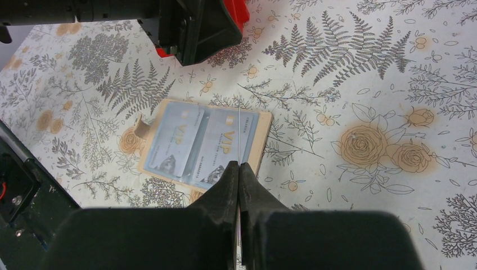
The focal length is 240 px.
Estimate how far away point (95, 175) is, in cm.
34.2
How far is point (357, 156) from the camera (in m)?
0.231
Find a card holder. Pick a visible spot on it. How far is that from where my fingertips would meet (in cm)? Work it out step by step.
Where the fingertips would meet: at (239, 167), depth ≈ 14.9 cm
Card holder: at (191, 135), depth ≈ 29.5 cm
Forward = object depth − fingertip depth = 29.5 − 14.9 = 14.6 cm
Right of the fingertips ≈ -5.9 cm
Down from the fingertips ≈ -2.1 cm
Total distance = √(forward² + right² + down²) = √(14.6² + (-5.9)² + (-2.1)²) = 15.9 cm
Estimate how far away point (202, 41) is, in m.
0.227
